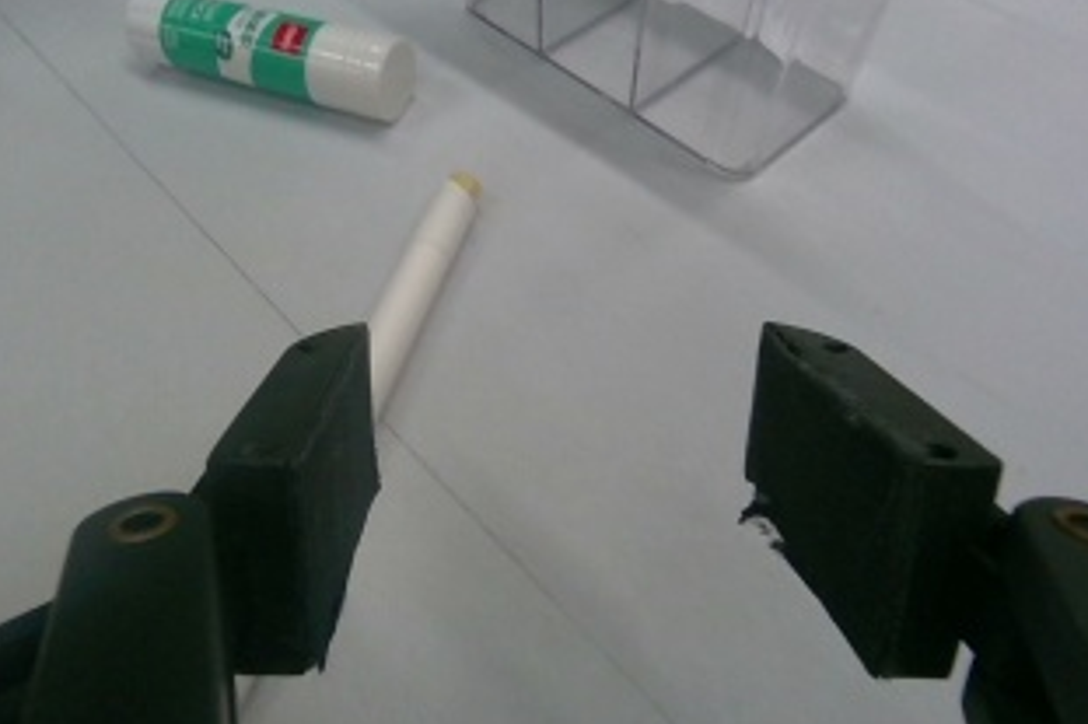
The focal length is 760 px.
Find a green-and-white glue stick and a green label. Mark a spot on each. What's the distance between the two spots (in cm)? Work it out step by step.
Green-and-white glue stick: pixel (334, 68), depth ≈ 22.8 cm
Green label: pixel (236, 43), depth ≈ 23.6 cm
Gap across the image ≈ 3.4 cm
Depth gap = 23.6 - 22.8 = 0.8 cm
Distance = √(gap across the image² + depth gap²) = √(3.4² + 0.8²) = 3.5 cm
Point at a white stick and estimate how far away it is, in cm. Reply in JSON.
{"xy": [432, 250], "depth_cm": 19.9}
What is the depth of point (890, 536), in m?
0.071
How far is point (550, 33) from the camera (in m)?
0.246
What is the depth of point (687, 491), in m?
0.171
